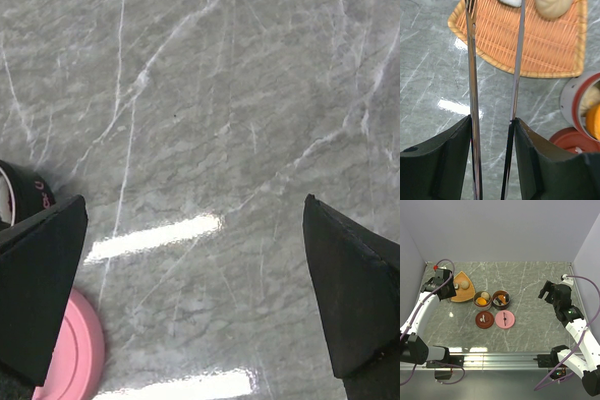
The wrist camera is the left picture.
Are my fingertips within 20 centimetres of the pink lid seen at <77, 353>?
No
